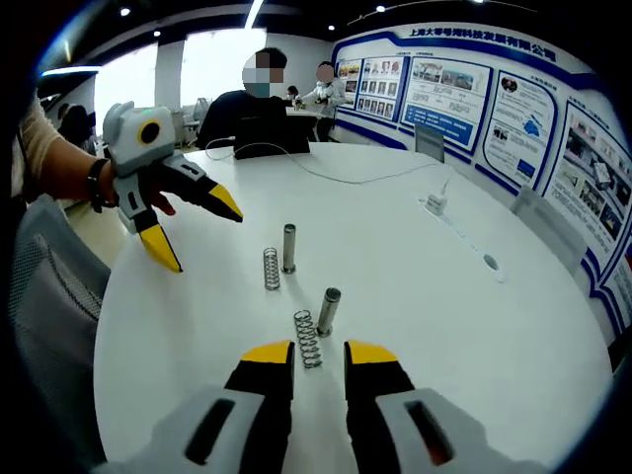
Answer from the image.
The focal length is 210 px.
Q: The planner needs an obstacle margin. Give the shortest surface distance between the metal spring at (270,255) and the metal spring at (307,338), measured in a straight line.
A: 0.034 m
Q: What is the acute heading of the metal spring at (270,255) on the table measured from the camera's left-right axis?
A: 81 degrees
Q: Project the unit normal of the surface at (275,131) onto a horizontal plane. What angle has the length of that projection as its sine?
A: 69 degrees
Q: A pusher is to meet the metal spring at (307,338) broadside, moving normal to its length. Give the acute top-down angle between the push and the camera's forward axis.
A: 79 degrees
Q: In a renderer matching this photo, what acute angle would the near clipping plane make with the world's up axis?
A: 38 degrees
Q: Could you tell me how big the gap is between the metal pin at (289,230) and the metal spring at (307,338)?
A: 0.049 m
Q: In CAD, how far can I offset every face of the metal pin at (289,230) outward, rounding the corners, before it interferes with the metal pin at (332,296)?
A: 0.071 m
